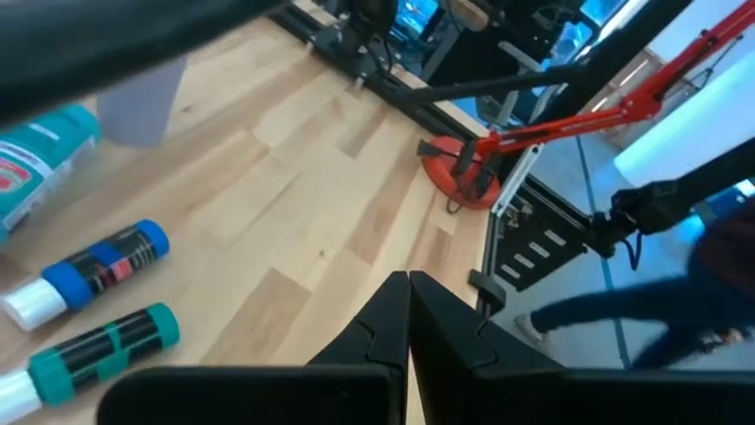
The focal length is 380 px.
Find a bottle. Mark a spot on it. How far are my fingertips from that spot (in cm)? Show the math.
Where the fingertips would meet: pixel (415, 283), depth ≈ 11.0 cm
Bottle: pixel (90, 272), depth ≈ 25.8 cm
Ahead = object depth - fingertip depth = 25.8 - 11.0 = 14.8 cm
Right of the fingertips ≈ -20.7 cm
Down from the fingertips ≈ 1.9 cm
Distance = √(ahead² + right² + down²) = √(14.8² + (-20.7)² + 1.9²) = 25.5 cm
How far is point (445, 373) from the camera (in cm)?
7.2
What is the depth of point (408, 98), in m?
0.692
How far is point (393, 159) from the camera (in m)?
0.593
